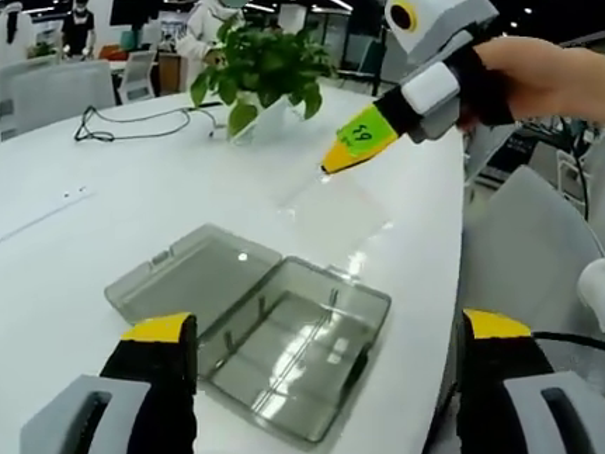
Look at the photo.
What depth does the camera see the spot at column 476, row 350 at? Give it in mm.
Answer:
Approx. 78 mm
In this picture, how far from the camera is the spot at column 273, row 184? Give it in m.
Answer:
Approx. 0.528 m
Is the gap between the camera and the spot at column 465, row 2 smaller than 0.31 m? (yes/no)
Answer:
Yes
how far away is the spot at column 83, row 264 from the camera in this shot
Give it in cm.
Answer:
Approx. 29.4 cm
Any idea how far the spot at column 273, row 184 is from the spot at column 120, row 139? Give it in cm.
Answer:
Approx. 44.8 cm
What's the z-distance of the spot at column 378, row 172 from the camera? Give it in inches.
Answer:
Approx. 25.2 in
